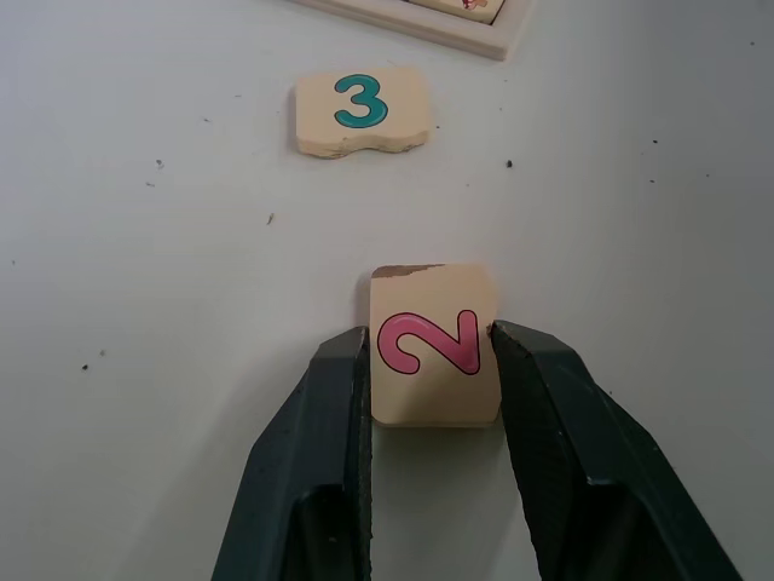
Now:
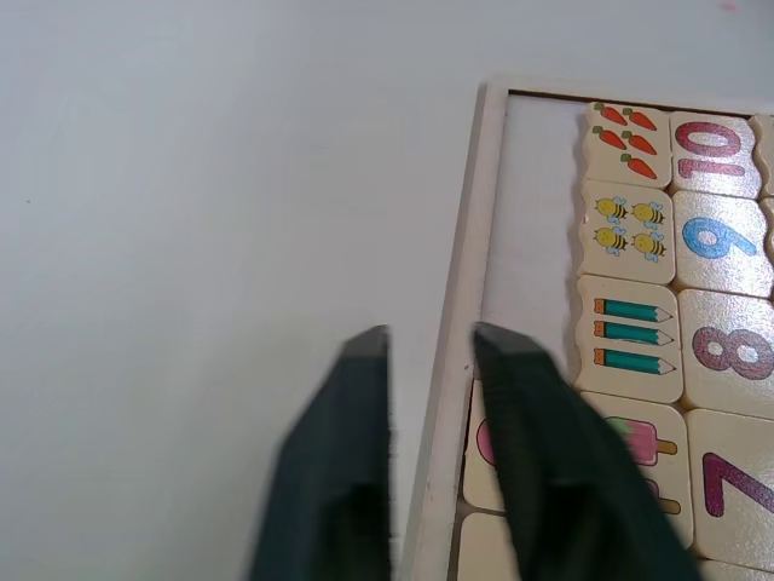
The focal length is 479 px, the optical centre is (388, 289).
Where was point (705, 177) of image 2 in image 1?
out of view
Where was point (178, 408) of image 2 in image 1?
out of view
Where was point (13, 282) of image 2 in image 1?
out of view
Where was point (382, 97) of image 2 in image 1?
out of view
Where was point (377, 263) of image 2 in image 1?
out of view
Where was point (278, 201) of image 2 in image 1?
out of view
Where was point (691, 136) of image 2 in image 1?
out of view
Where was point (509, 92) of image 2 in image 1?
out of view
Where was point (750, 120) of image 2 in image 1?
out of view
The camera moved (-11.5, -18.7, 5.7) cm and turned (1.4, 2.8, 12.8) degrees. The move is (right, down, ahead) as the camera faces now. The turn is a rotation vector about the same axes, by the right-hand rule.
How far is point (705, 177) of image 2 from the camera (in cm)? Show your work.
Match in image 1: out of view, so can't triangulate
Estimated depth: about 15.9 cm
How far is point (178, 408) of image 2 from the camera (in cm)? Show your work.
Match in image 1: out of view, so can't triangulate
Estimated depth: about 13.7 cm
